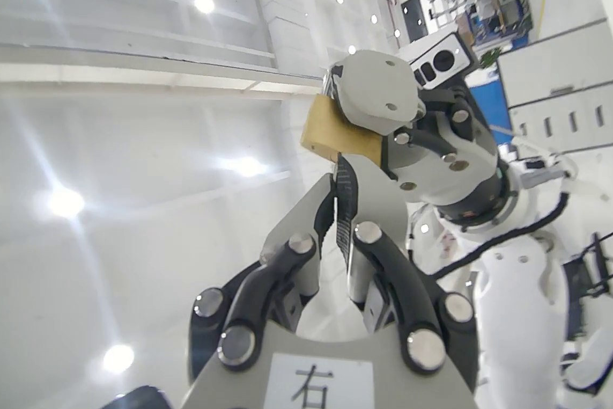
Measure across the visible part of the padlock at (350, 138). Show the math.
Real size ≈ 4.6 cm
Opposite edges: (307, 117), (381, 154)
Size in pixels = sqrt((381 - 307)^2 + (154 - 117)^2) = 83 px
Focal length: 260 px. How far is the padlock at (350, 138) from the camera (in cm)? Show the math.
Depth = focal length * real size / size in pixels = 260 * 4.6 / 83 = 14.4 cm
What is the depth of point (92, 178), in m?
2.79
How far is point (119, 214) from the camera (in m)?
2.94
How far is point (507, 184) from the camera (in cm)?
20.1
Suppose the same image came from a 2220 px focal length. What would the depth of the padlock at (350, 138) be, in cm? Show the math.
Depth = focal length * real size / size in pixels = 2220 * 4.6 / 83 = 123.0 cm
